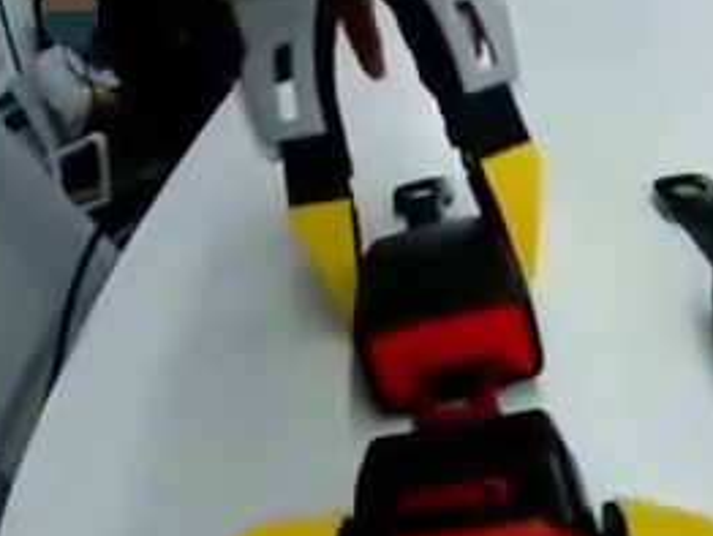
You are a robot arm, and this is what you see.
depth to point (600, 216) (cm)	22.3
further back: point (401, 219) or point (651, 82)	point (651, 82)
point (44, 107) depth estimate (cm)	180.3
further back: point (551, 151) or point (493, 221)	point (551, 151)
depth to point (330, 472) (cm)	15.5
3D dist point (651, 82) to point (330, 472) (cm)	34.0
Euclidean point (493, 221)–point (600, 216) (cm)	6.4
